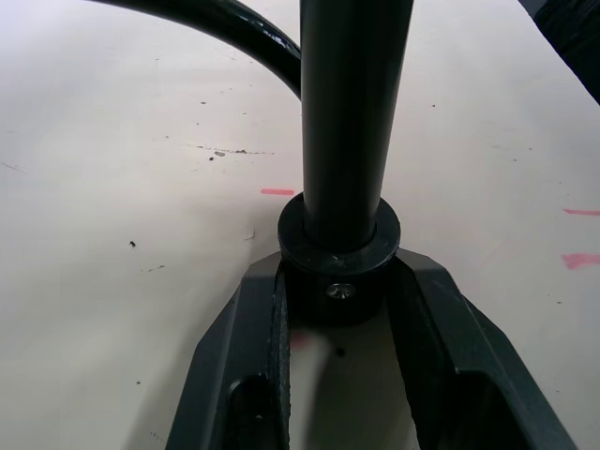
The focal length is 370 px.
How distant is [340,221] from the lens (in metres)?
0.07

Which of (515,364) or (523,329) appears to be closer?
(515,364)

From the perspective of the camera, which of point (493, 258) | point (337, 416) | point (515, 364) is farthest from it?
point (493, 258)

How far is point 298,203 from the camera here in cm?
9.1

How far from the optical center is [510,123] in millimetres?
156

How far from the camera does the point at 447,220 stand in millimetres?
120

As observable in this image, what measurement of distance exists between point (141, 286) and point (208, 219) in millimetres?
29

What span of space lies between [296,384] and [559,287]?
79 mm

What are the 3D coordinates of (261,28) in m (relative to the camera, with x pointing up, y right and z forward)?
(0.037, -0.008, 0.070)

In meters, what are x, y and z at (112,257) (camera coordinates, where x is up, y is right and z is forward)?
(-0.009, -0.056, 0.108)

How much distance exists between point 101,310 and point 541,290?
121mm

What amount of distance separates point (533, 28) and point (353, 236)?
0.718 ft

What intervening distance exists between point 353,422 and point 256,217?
0.214 feet

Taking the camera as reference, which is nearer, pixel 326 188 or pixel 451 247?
pixel 326 188

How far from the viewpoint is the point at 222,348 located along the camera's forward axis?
0.208 ft

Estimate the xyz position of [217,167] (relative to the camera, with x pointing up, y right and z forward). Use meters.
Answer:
(0.021, -0.031, 0.135)

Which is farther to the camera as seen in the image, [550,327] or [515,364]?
[550,327]

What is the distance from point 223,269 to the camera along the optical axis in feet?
0.35

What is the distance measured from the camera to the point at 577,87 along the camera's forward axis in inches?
6.92

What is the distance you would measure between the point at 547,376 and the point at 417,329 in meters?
0.04

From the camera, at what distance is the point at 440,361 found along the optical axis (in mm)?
61

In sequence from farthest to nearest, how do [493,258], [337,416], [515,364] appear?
[493,258] → [337,416] → [515,364]

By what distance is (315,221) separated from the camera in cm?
7.9
